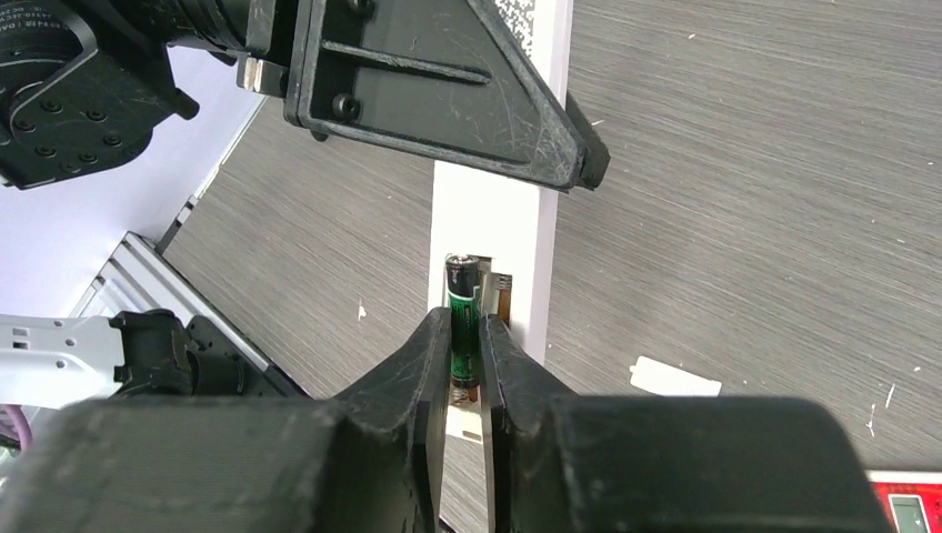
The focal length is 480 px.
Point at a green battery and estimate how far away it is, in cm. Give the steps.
Location: (462, 277)
Edges: (462, 255), (467, 388)
Size in pixels = √((467 − 462)² + (388 − 255)²) = 133 px
Physical size ≈ 4.1 cm
Distance = focal length × physical size ÷ size in pixels = 480 × 4.1 ÷ 133 = 14.8 cm
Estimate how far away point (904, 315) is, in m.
0.330
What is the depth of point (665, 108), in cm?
43.8
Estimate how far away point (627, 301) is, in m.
0.401
